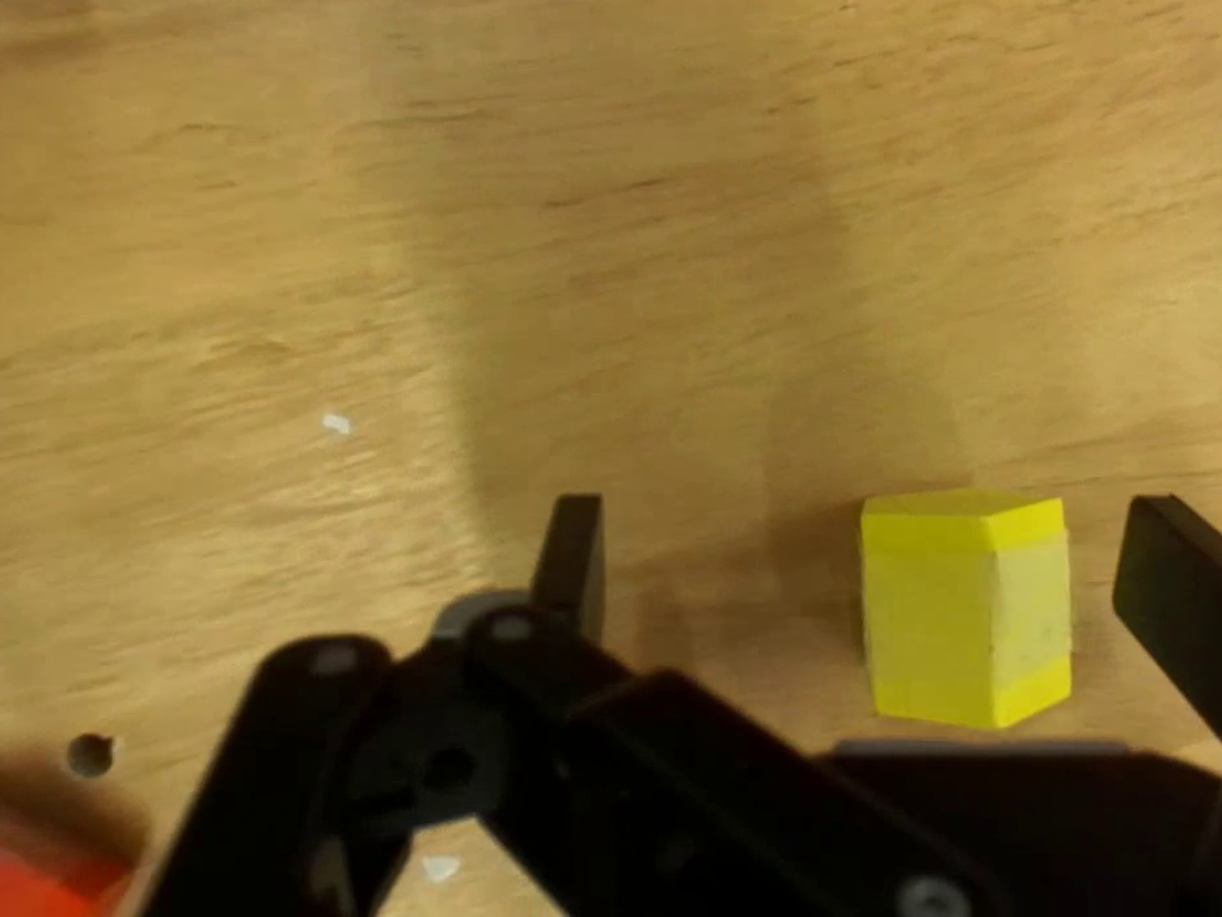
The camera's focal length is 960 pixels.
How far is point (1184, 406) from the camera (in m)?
0.216
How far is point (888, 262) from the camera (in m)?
0.207
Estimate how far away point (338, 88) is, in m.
0.193
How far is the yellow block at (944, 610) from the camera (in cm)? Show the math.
True size ≈ 4.0 cm
Endpoints: (863, 613), (1071, 606)
Apparent size = √((1071 − 863)² + (613 − 606)²) = 208 px
Depth = focal length × true size ÷ apparent size = 960 × 4.0 ÷ 208 = 18.5 cm
